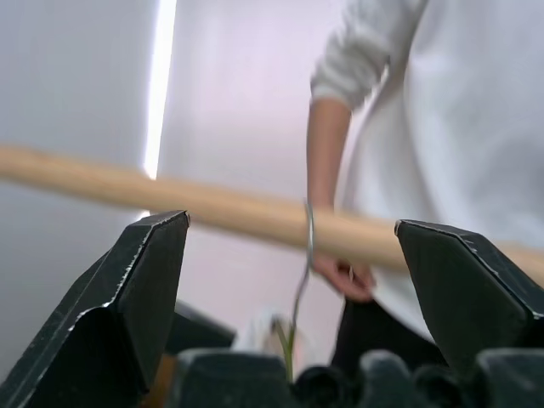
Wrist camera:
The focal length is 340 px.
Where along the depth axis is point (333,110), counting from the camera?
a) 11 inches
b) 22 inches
b
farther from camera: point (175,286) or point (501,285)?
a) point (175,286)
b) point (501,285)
a
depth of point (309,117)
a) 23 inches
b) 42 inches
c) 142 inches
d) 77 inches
a
